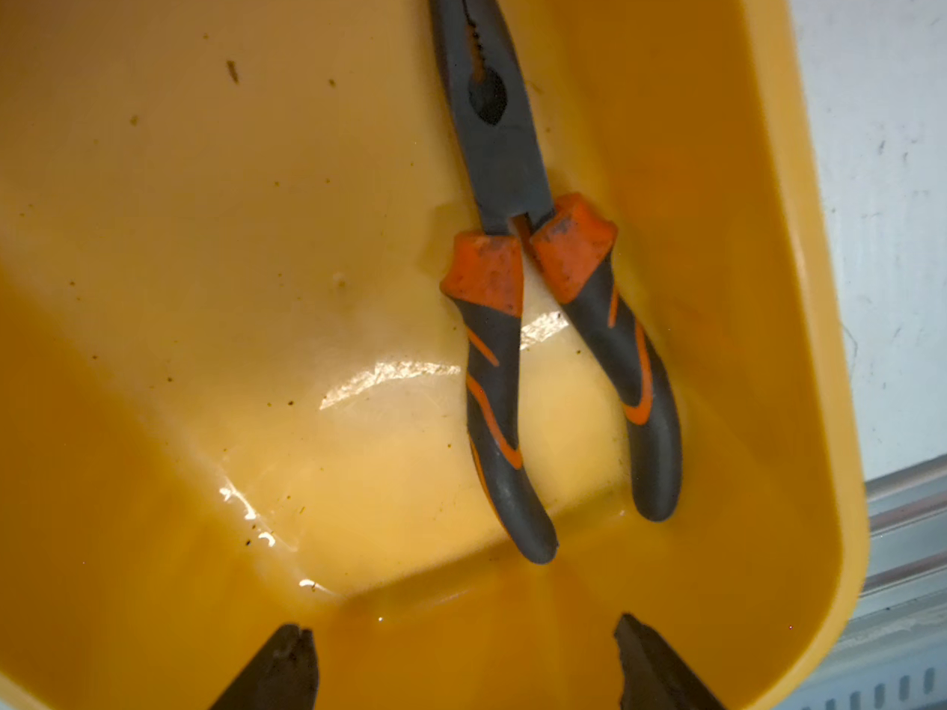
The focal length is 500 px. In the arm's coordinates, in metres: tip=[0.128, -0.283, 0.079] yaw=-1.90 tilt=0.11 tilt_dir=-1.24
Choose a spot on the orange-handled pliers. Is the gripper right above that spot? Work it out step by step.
Orange-handled pliers: pixel (571, 242)
Going straight down, the gripper lands at: (440, 455)
Error right in the picture ≈ 0.031 m
Error up in the picture ≈ 0.063 m
Picture right, in the arm's axes = (cos(yaw), sin(yaw)) = (cos(-1.90), sin(-1.90)) = (-0.323, -0.946)
Picture up, in the arm's axes = (-sin(yaw), cos(yaw)) = (0.946, -0.323)
Move = error right × picture right + error up × picture up = 0.031 × (-0.323, -0.946) + 0.063 × (0.946, -0.323) = (0.050, -0.050) m
Goal = tip + move = (0.128, -0.283) + (0.050, -0.050) = (0.178, -0.333) m
Distance to move = √(0.050² + (-0.050)²) = 0.071 m
Lined up (within 0.02 m)? 0.071 ≥ 0.02, so no
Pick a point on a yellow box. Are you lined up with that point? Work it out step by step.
Yellow box: pixel (106, 205)
Going straight down, the gripper lands at: (440, 455)
Error right in the picture ≈ -0.079 m
Error up in the picture ≈ 0.071 m
Picture right, in the arm's axes = (cos(yaw), sin(yaw)) = (cos(-1.90), sin(-1.90)) = (-0.323, -0.946)
Picture up, in the arm's axes = (-sin(yaw), cos(yaw)) = (0.946, -0.323)
Move = error right × picture right + error up × picture up = -0.079 × (-0.323, -0.946) + 0.071 × (0.946, -0.323) = (0.093, 0.052) m
Goal = tip + move = (0.128, -0.283) + (0.093, 0.052) = (0.221, -0.231) m
Distance to move = √(0.093² + 0.052²) = 0.107 m
Lined up (within 0.02 m)? 0.107 ≥ 0.02, so no
